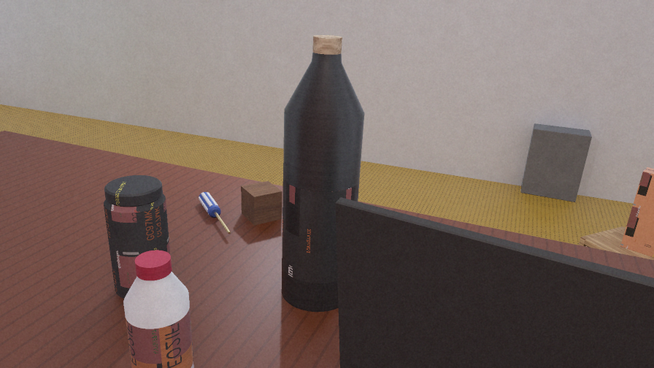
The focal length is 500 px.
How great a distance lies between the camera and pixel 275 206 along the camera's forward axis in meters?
0.81

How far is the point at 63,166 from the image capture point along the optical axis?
993mm

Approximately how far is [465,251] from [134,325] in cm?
29.2

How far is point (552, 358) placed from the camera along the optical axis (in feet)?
1.08

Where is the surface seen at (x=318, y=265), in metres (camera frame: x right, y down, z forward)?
(-0.010, 0.093, 0.573)

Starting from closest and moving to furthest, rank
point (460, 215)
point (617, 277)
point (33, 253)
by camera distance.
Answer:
point (617, 277) < point (33, 253) < point (460, 215)

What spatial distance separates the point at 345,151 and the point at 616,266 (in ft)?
1.55

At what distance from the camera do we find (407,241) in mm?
341

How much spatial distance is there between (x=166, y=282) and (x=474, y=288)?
26.3 cm

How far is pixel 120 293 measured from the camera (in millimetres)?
595

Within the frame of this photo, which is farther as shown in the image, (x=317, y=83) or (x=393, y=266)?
(x=317, y=83)

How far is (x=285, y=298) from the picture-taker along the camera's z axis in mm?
614

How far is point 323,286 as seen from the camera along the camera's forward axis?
1.919 ft

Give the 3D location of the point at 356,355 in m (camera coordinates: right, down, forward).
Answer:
(0.025, 0.145, 0.426)

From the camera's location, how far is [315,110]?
20.13 inches

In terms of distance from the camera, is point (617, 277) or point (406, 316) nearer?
point (617, 277)

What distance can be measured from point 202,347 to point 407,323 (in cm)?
25.6
